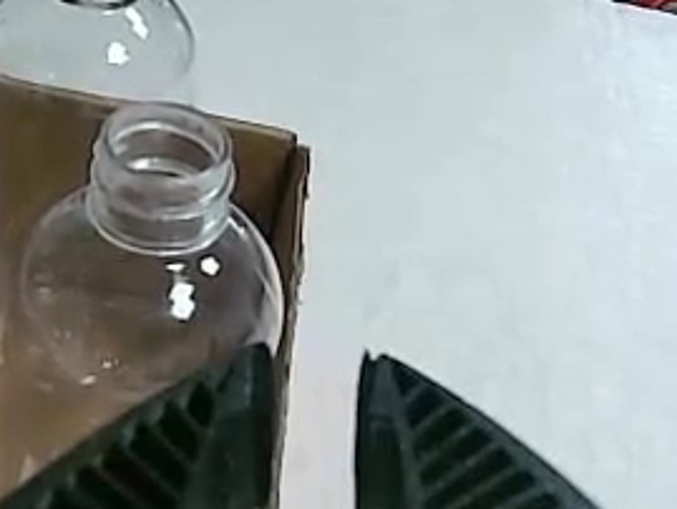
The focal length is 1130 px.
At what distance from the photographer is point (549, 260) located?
326 mm

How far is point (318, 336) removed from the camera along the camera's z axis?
285 millimetres

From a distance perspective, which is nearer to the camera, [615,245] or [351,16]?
[615,245]

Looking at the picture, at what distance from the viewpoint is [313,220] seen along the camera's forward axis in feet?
1.042

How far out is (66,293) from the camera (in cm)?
15.7

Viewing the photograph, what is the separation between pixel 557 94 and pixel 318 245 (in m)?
0.128

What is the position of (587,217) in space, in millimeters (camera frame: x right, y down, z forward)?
(76, -11, 345)

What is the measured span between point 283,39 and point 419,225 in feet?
0.318

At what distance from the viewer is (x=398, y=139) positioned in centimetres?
35.5

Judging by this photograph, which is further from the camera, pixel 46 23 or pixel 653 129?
pixel 653 129

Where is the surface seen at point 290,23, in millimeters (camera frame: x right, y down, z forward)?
(-17, -80, 392)

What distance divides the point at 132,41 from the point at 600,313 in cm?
16.7

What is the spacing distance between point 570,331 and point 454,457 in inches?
7.77

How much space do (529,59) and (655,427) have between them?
0.542 feet

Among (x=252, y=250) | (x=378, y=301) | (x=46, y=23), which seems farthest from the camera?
(x=378, y=301)

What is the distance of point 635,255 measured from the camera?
0.337 metres

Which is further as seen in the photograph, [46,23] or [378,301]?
[378,301]

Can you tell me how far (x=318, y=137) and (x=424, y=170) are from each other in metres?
0.034

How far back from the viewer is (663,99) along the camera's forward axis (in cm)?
40.4

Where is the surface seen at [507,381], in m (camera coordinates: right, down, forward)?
(0.043, 0.032, 0.288)

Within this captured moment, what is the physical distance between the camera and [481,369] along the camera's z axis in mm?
289

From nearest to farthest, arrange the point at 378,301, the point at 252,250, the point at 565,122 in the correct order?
the point at 252,250
the point at 378,301
the point at 565,122

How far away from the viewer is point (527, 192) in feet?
1.143
